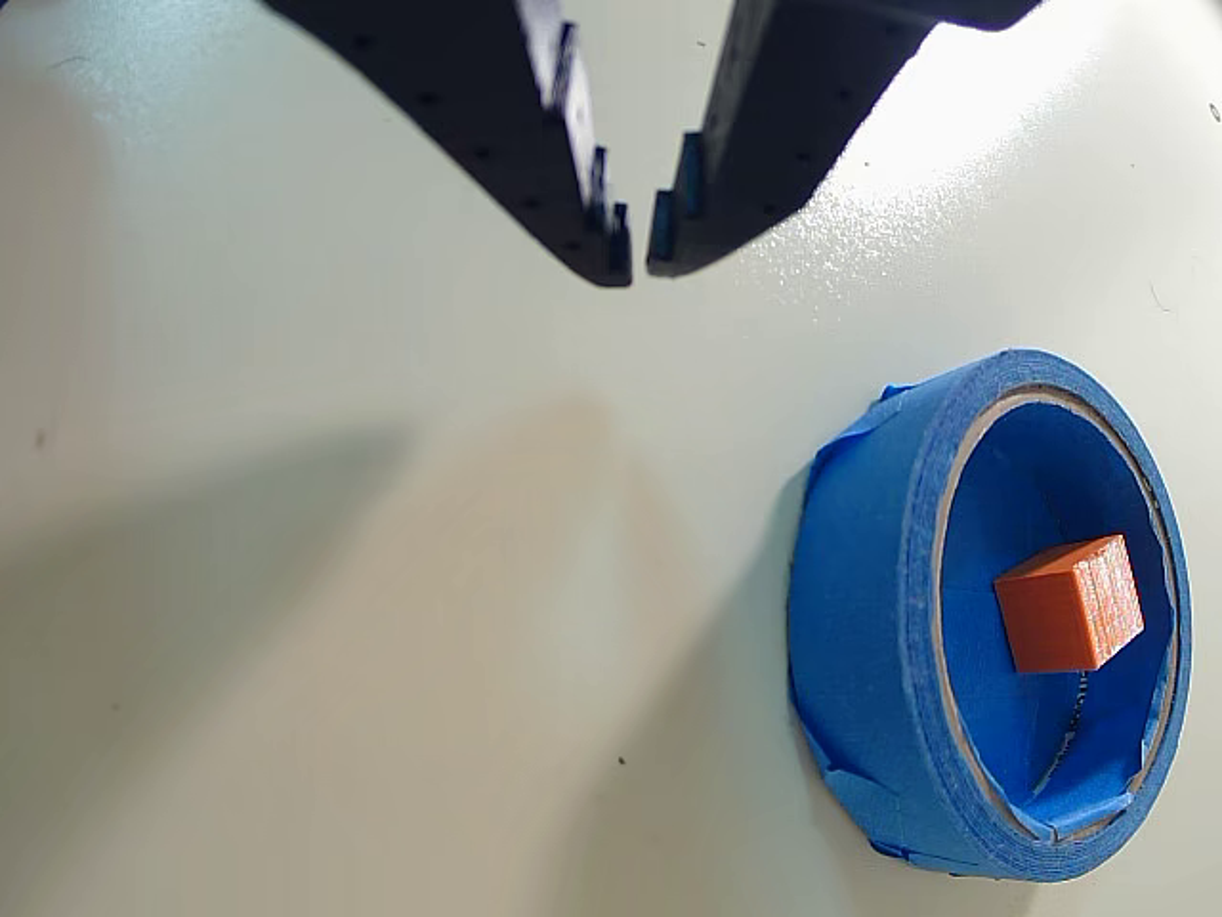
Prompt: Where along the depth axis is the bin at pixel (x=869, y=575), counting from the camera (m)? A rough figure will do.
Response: 0.16 m from the camera.

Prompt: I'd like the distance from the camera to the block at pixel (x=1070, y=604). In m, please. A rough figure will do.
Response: The block at pixel (x=1070, y=604) sits about 0.18 m away.

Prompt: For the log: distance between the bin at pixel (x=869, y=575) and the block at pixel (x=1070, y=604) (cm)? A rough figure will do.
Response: approx 3 cm

